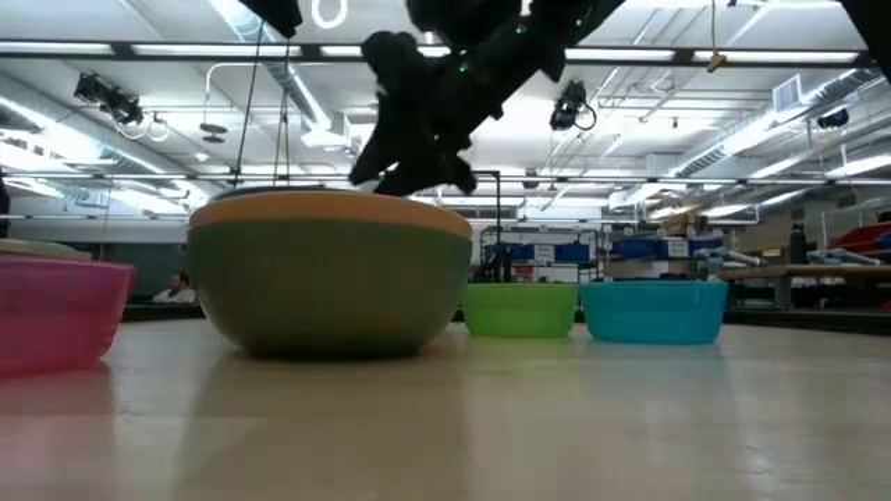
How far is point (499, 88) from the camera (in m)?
0.397
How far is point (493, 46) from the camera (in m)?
0.391
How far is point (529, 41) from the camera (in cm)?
39.3
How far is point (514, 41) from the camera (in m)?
0.390
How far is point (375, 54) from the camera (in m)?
0.333
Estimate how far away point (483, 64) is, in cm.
38.9
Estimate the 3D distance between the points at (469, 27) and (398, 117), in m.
0.117
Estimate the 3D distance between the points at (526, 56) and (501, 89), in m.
0.035
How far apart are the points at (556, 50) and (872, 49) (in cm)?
28.3
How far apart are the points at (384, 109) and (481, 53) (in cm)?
9.6
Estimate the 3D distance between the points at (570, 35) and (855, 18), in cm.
25.3
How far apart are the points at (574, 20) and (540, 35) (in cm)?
3.3
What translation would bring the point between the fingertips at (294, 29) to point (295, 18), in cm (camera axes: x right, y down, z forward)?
0.7, -0.1, -1.9
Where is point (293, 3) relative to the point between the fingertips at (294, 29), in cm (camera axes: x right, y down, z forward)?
0.7, -1.1, -2.4
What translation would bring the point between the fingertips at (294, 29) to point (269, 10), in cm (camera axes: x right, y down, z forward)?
-2.4, -2.0, 0.4
